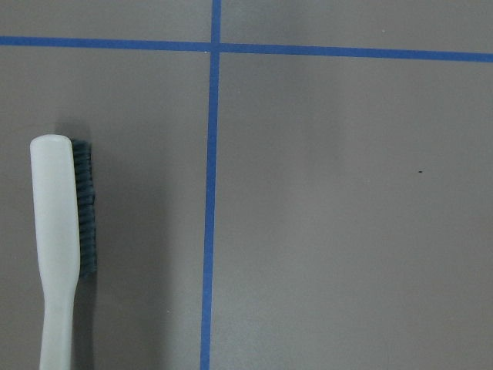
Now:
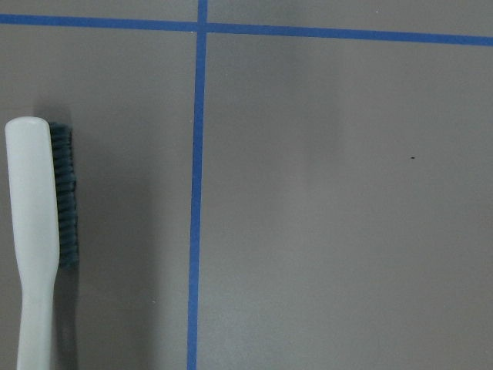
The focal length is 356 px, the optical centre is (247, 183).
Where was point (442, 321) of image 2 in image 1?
[451, 332]
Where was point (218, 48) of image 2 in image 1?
[230, 67]
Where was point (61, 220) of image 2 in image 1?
[81, 232]
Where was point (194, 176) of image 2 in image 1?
[207, 189]
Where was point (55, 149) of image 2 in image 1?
[77, 164]
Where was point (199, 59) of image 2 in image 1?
[212, 78]
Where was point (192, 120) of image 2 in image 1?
[205, 136]
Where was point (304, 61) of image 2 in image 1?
[313, 78]
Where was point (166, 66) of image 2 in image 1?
[181, 85]
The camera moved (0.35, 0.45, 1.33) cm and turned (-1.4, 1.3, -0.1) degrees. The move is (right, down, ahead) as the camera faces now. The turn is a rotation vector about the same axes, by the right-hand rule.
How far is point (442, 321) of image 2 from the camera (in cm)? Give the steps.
Same point in image 1: (451, 332)
Lens distortion: small
Without the rotation = (451, 332) rotated by (1.4, -1.3, 0.1) degrees = (438, 320)
Parallax in x = 438 - 442 = -4 px, too small to triangulate
Depth by eye ≈ 38.2 cm
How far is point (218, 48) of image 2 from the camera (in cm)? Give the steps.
Same point in image 1: (230, 67)
Lens distortion: small
Without the rotation = (230, 67) rotated by (1.4, -1.3, 0.1) degrees = (222, 57)
Parallax in y = 57 - 48 = 9 px, too small to triangulate
Depth by eye ≈ 37.4 cm
